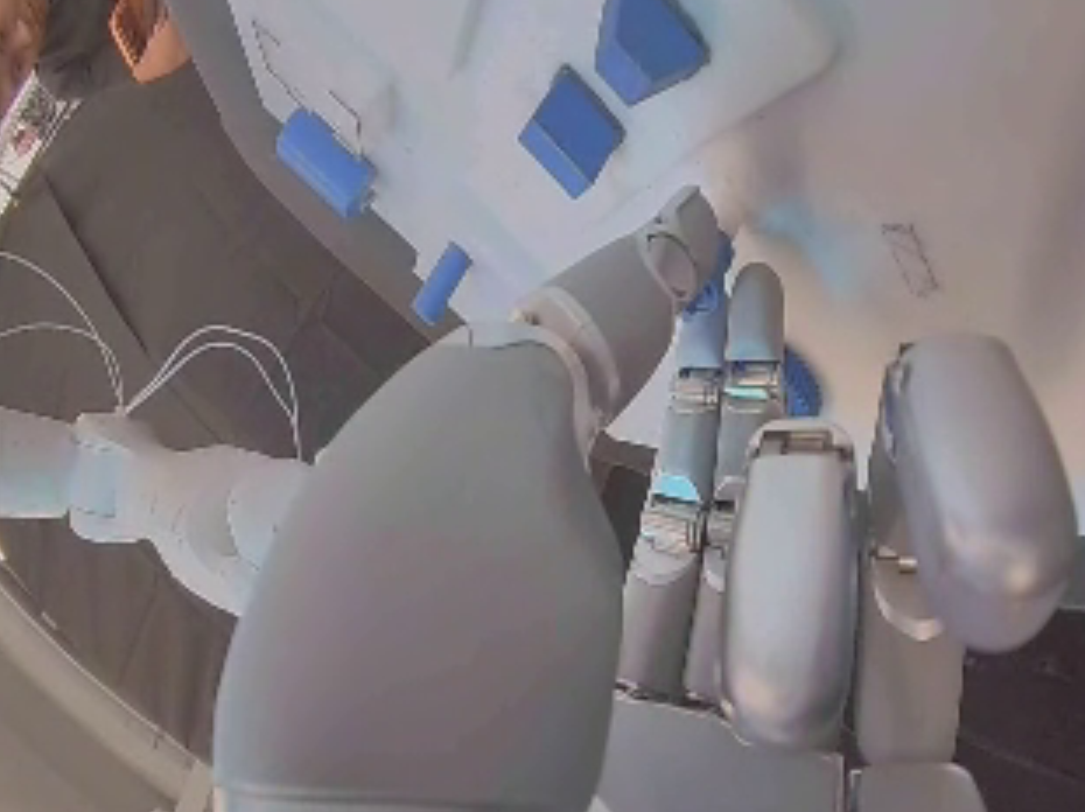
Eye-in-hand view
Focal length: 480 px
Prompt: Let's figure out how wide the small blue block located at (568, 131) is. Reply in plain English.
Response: Around 2 cm, I'd say.

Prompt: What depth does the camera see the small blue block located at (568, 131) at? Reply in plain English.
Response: The camera is 11 cm from the small blue block located at (568, 131).

